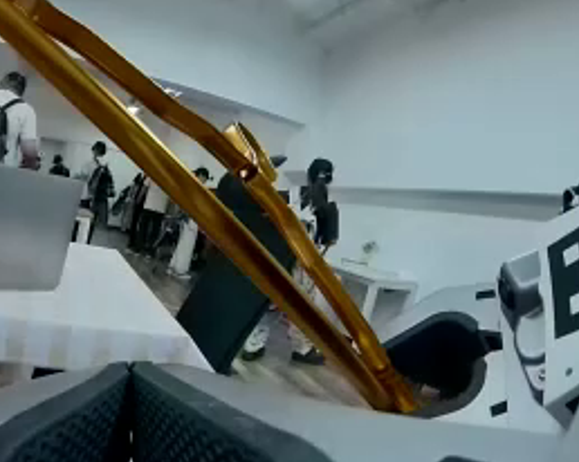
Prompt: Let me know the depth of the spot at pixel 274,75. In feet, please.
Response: 13.4

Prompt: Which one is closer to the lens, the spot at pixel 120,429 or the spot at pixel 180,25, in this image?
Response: spot at pixel 120,429

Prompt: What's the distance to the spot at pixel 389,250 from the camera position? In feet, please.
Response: 11.4

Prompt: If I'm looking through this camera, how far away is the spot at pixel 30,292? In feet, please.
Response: 1.6

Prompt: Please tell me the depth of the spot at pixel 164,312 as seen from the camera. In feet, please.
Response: 2.2

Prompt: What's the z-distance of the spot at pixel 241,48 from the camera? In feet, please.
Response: 12.3

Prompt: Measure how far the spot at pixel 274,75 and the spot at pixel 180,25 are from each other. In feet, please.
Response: 4.3

